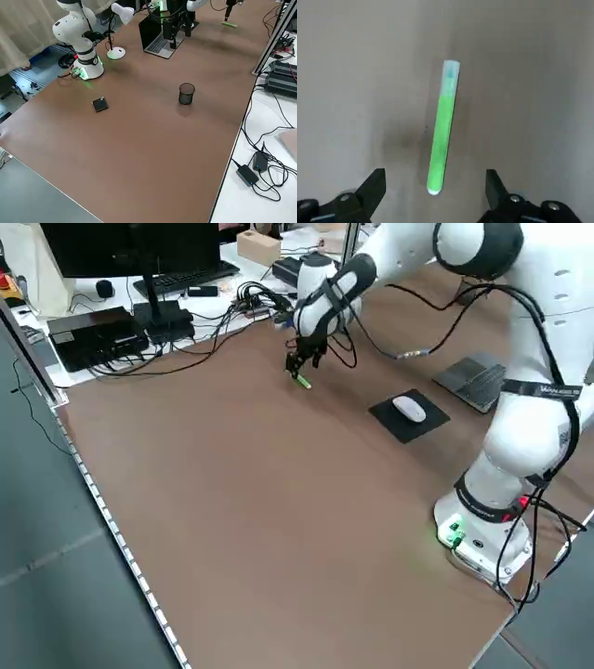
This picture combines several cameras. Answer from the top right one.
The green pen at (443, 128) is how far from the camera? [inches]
About 6.6 in from the camera.
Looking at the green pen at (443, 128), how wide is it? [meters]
0.016 m, roughly.
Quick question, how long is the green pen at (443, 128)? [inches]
Roughly 5.1 in at its longest.
